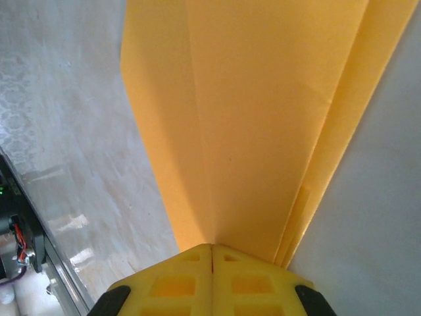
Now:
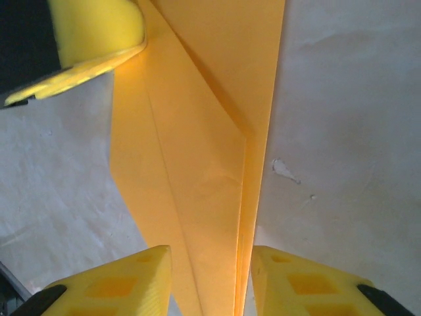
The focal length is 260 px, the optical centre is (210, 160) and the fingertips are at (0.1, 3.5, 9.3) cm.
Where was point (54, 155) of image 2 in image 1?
[74, 93]
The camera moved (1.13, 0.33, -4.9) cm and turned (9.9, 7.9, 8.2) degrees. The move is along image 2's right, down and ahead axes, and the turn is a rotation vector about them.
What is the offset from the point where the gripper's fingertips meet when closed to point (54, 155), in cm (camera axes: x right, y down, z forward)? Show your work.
Match in image 1: (74, 93)
Lens distortion: small
Without the rotation = (74, 93) rotated by (-9.9, -7.9, -8.2) degrees = (23, 159)
Parallax in x = 23 − 54 = -31 px
Pixels from centre = 23 − 210 = -187 px
Depth = (focal length × move right − pixels from centre × move ahead) ÷ parallax = (260 × 1.13 − (-187) × (-4.9)) ÷ (-31) = (293.8 − 916.3) ÷ (-31) = -622.5 ÷ (-31) = 20.1 cm
Right of the camera = (x − centre x) × depth ÷ focal length = (54 − 210) × 20.1 ÷ 260 = -12.1 cm
Down from the camera = (y − centre y) × depth ÷ focal length = (155 − 160) × 20.1 ÷ 260 = -0.4 cm
From the fingertips = (right, down, depth) − fingertips = (-12.1, -0.4, 20.1) − (0.1, 3.5, 9.3) = (-12.2, -3.9, 10.8) cm
Between the fingers? no
